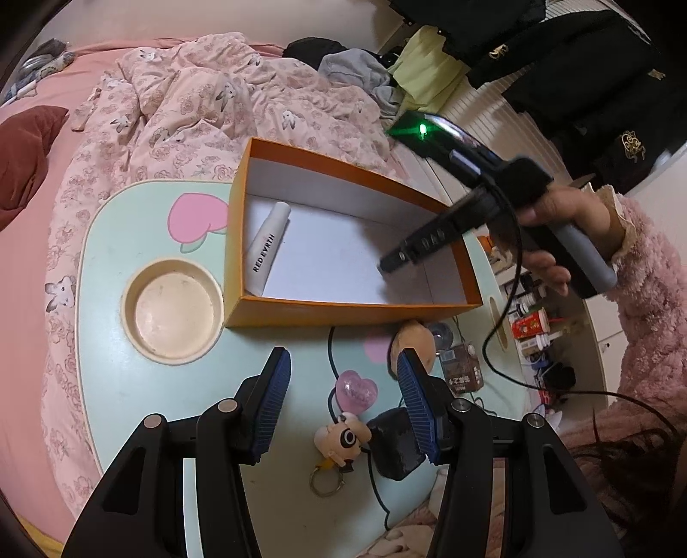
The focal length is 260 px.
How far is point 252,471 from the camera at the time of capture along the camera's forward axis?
0.482ft

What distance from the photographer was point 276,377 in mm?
97

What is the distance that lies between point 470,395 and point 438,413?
0.28 m

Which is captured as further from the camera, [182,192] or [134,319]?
[182,192]

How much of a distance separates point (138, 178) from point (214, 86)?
247 mm

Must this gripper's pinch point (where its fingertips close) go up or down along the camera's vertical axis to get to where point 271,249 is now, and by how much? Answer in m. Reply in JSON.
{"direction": "up", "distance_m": 0.067}

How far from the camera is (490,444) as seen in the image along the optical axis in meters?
0.05

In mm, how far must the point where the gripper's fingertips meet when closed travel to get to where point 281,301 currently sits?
46

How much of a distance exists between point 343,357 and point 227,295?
0.368 feet

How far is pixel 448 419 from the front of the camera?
7.1 cm

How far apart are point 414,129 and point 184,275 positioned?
21.3 cm

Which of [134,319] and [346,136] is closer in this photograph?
[134,319]

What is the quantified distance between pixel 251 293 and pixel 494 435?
7.09 inches

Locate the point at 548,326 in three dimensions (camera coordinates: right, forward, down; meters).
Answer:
(0.722, 0.705, 0.136)

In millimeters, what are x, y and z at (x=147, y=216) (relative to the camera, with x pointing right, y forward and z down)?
(-168, 177, -61)

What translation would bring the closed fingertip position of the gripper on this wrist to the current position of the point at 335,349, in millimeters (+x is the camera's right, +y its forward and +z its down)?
(-5, 95, 19)

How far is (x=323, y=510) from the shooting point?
155 millimetres

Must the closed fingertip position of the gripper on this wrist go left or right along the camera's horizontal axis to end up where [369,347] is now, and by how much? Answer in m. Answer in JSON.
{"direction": "right", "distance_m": 0.026}

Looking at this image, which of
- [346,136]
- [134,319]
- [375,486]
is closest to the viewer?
[134,319]

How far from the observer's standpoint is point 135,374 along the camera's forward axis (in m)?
0.13

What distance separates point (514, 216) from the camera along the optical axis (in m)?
0.16

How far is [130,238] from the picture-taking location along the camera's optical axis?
0.16m

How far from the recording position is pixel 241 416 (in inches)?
2.81

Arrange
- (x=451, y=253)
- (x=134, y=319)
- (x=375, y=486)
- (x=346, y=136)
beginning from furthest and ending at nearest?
(x=346, y=136)
(x=451, y=253)
(x=375, y=486)
(x=134, y=319)

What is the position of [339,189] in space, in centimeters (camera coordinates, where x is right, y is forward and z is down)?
(-0.2, 25.3, -9.9)

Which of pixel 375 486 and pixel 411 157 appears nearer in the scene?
pixel 375 486

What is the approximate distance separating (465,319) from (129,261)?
402 millimetres
